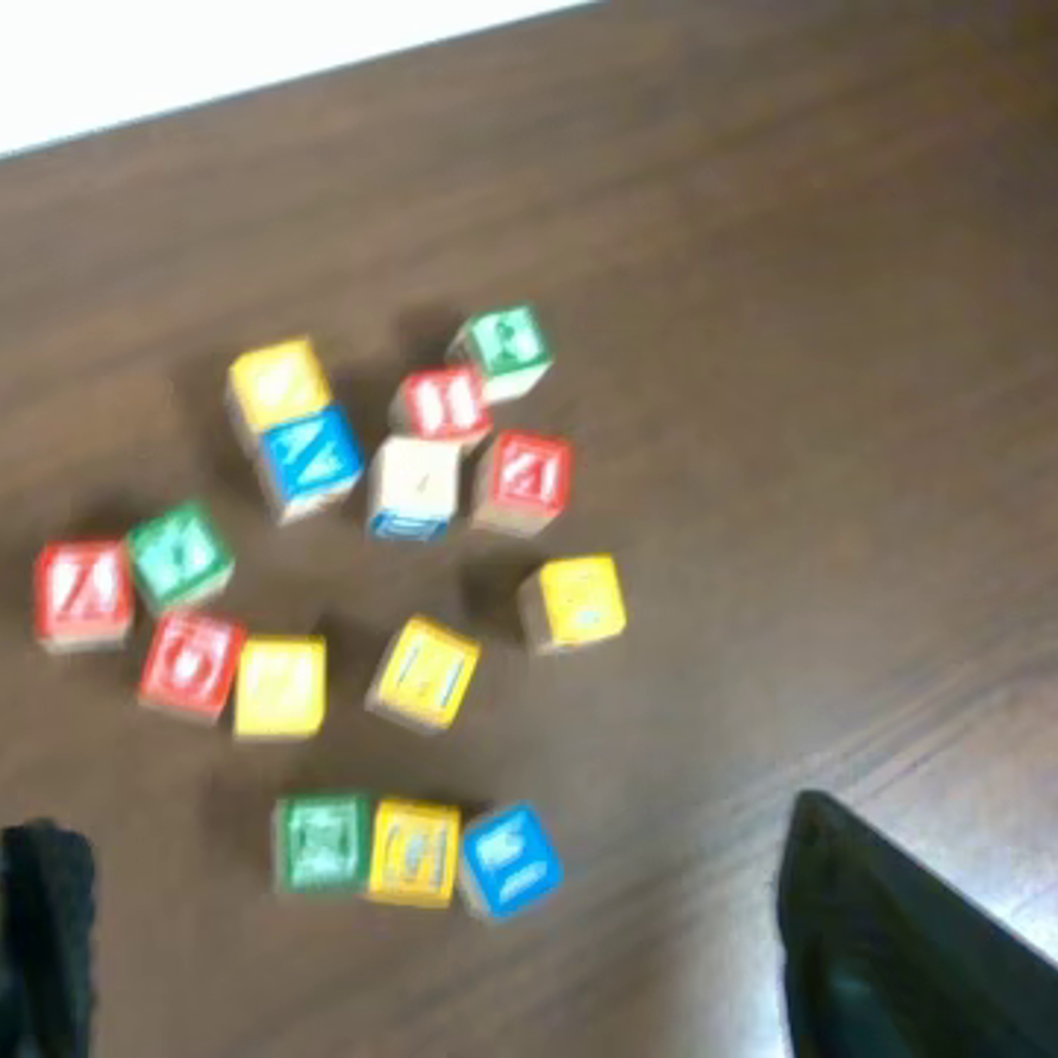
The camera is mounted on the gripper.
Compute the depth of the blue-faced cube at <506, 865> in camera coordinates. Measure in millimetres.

346 millimetres

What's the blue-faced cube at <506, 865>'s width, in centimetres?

4 centimetres

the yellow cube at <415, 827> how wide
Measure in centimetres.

3 centimetres

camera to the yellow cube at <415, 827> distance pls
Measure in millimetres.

344 millimetres

